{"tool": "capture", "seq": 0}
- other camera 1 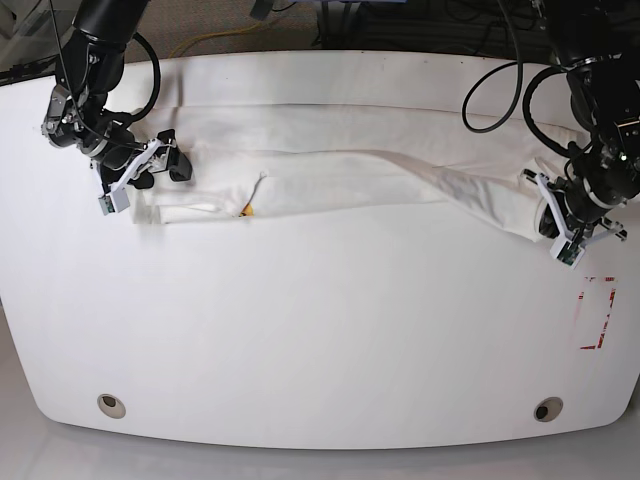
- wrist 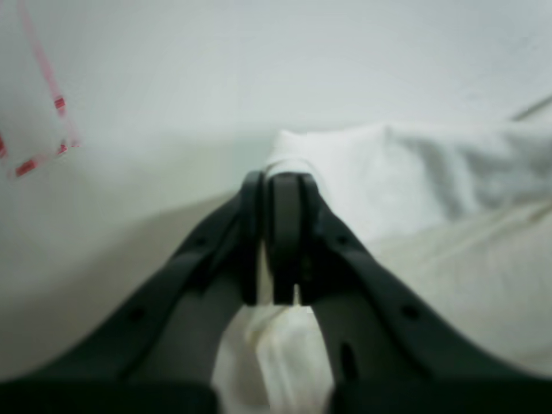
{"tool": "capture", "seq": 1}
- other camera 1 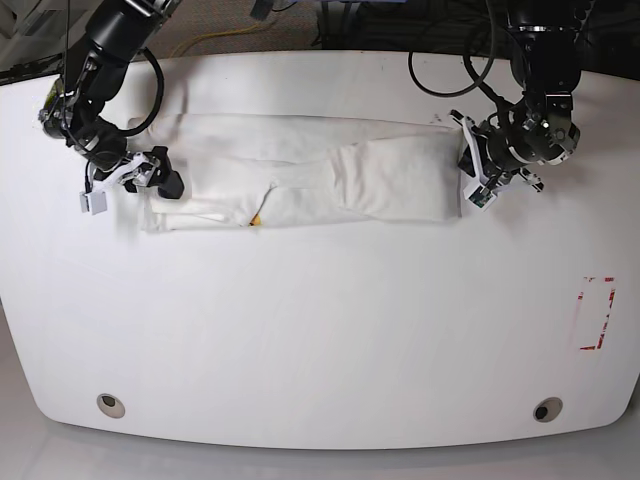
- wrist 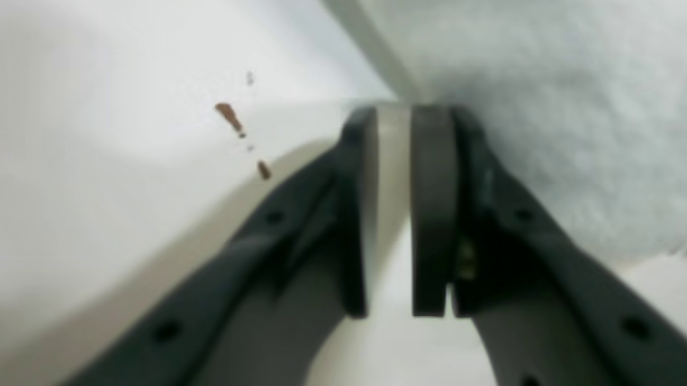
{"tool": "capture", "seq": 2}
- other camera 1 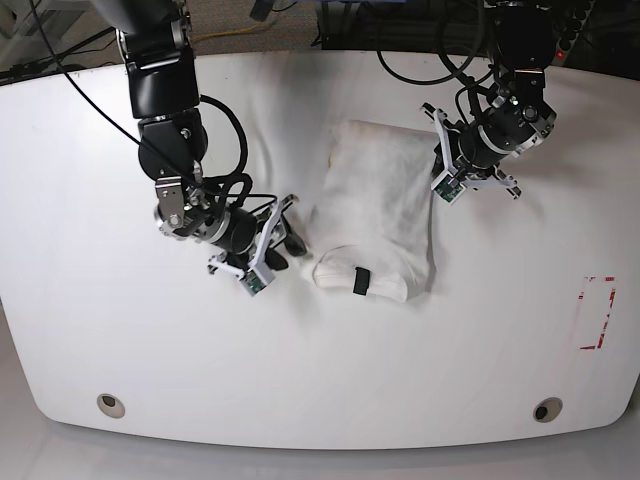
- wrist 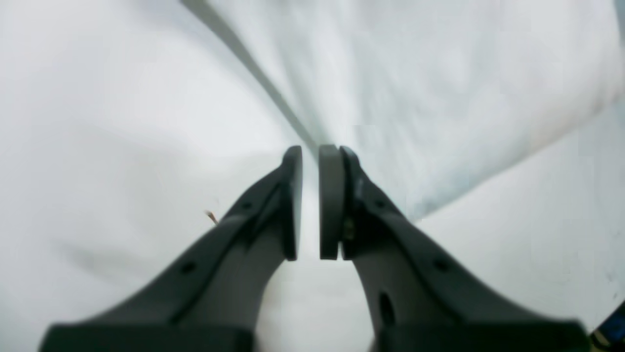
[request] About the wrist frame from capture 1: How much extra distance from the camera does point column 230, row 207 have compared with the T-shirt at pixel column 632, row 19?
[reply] Point column 230, row 207 is farther by 3.0 cm.
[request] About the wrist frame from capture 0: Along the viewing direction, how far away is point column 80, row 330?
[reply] Point column 80, row 330 sits about 27.3 cm away.
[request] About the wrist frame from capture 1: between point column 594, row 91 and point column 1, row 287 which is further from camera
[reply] It's point column 1, row 287.
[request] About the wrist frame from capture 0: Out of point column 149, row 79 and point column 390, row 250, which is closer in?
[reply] Point column 390, row 250 sits closer.
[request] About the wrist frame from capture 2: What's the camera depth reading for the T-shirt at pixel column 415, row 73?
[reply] I'd estimate 14.1 cm.
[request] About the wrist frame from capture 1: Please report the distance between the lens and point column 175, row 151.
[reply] Its depth is about 13.2 cm.
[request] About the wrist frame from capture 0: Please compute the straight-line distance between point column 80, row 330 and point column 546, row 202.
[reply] About 35.3 cm, straight-line.
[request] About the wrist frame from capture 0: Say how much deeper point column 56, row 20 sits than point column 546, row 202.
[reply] About 10.7 cm further away.
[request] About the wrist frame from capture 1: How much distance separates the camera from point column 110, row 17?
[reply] 12.7 cm.
